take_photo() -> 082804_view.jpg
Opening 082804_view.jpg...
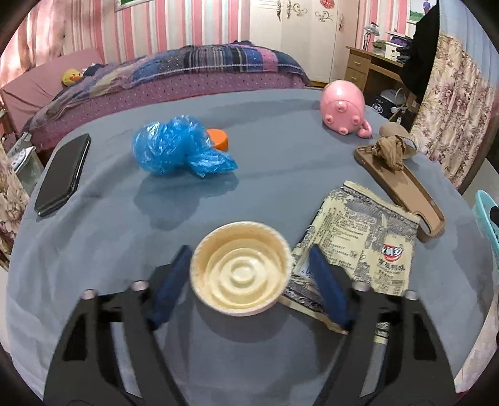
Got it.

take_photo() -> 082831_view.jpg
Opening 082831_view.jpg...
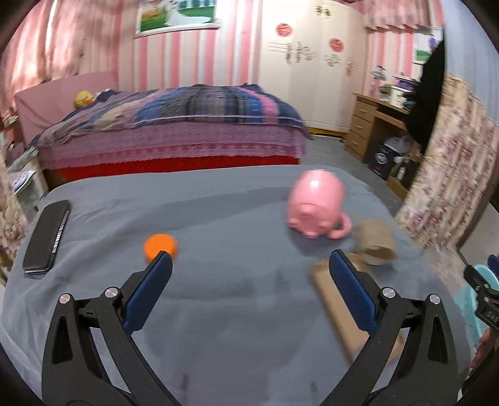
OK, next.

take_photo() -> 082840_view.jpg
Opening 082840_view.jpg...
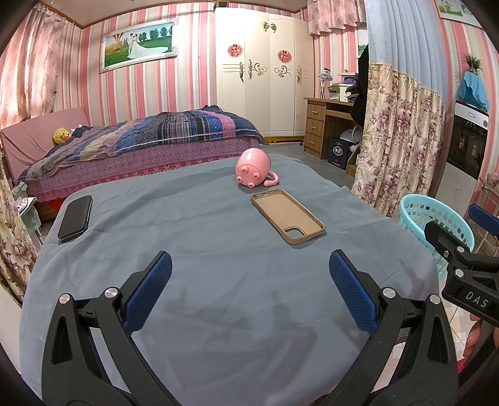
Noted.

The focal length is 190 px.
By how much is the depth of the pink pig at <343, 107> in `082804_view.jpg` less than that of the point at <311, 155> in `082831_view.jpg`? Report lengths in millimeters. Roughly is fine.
1647 millimeters
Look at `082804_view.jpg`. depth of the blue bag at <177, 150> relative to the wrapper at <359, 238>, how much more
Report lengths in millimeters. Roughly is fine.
21 millimeters
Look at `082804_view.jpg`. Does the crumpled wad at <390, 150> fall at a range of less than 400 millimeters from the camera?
yes
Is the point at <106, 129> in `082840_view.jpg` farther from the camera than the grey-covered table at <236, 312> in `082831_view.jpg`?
yes
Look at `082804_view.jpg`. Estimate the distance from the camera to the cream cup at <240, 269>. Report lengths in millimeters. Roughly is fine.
112 millimeters
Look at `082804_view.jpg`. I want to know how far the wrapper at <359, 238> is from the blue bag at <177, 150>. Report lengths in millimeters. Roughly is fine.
165 millimeters
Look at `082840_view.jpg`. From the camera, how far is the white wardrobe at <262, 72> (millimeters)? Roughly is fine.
2329 millimeters
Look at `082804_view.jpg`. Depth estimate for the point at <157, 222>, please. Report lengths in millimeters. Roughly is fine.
147 millimeters
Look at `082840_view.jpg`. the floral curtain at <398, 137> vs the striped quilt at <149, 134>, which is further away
the striped quilt
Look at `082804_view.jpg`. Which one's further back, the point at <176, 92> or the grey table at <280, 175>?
the point at <176, 92>
